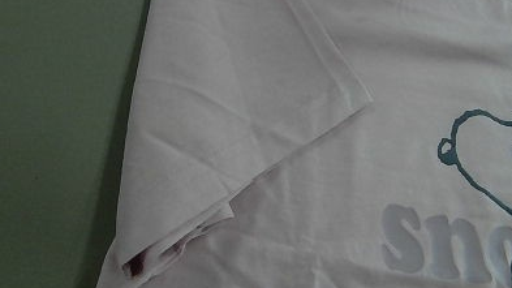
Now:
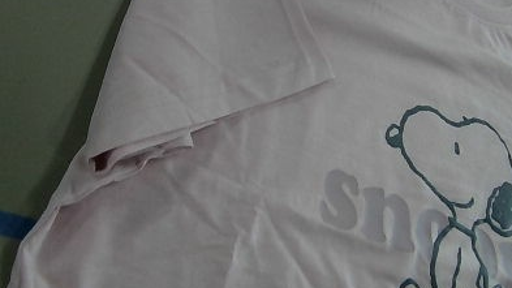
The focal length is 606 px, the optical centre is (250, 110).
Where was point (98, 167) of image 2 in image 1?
[134, 272]
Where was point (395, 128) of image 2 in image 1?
[446, 142]
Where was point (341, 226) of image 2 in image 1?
[409, 268]
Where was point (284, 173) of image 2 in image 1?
[337, 223]
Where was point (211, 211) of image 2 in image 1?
[266, 285]
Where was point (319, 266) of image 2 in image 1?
out of view
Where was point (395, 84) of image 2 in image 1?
[438, 93]
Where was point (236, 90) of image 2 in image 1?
[269, 139]
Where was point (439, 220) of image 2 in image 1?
out of view
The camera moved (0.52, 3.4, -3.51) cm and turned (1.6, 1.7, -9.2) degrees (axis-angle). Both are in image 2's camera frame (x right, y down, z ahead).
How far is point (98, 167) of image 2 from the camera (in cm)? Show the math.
Same point in image 1: (134, 272)
Lens distortion: small
With the camera's turn undone = (134, 272) rotated by (-1.6, -1.7, 9.2) degrees = (88, 269)
Shift in y = 269 − 167 = 102 px
Pixels from centre = 269 − 110 = 159 px
Depth = (focal length × move down − pixels from centre × move ahead) ÷ shift = (606 × 3.4 − 159 × (-3.51)) ÷ 102 = (2060.4 − (-558.09)) ÷ 102 = 2618.49 ÷ 102 = 25.7 cm
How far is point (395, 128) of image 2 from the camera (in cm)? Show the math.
Same point in image 1: (446, 142)
Lens distortion: small
With the camera's turn undone = (446, 142) rotated by (-1.6, -1.7, 9.2) degrees = (418, 188)
Shift in y = 188 − 128 = 60 px
Pixels from centre = 188 − 110 = 78 px
Depth = (focal length × move down − pixels from centre × move ahead) ÷ shift = (606 × 3.4 − 78 × (-3.51)) ÷ 60 = (2060.4 − (-273.78)) ÷ 60 = 2334.18 ÷ 60 = 38.9 cm
